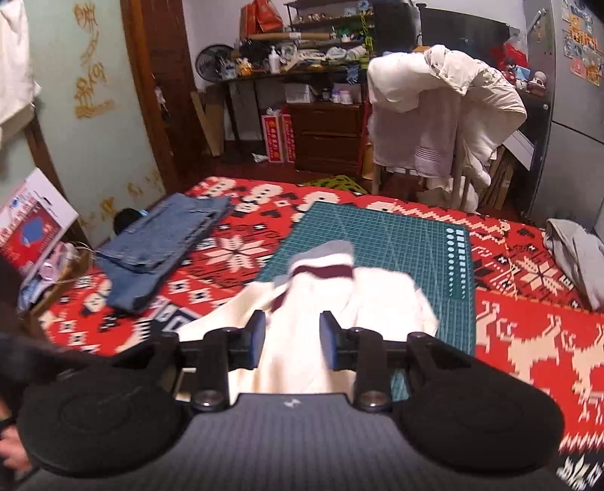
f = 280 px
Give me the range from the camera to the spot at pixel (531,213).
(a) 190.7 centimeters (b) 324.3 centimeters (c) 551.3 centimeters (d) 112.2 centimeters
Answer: (d) 112.2 centimeters
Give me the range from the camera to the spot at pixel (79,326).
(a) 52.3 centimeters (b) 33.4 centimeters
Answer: (b) 33.4 centimeters
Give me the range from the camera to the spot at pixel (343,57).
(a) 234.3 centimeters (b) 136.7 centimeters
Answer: (b) 136.7 centimeters
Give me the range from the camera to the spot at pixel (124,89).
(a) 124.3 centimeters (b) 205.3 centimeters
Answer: (a) 124.3 centimeters
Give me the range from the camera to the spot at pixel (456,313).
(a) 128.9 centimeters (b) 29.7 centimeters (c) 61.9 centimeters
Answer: (b) 29.7 centimeters
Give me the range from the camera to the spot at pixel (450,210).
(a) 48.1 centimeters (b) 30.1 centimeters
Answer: (a) 48.1 centimeters
